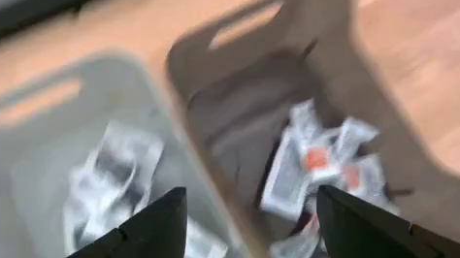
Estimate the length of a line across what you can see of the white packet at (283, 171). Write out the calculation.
True size ≈ 3.0 cm
Endpoints: (270, 167), (307, 179)
Apparent size = √((307 − 270)² + (179 − 167)²) = 39 px
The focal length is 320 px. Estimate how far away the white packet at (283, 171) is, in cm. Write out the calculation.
Depth = focal length × true size / apparent size = 320 × 3.0 / 39 = 24.6 cm
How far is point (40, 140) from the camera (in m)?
0.24
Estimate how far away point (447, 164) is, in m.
0.28
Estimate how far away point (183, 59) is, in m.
0.23
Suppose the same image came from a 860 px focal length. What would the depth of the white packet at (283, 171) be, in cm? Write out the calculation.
Depth = focal length × true size / apparent size = 860 × 3.0 / 39 = 66.2 cm
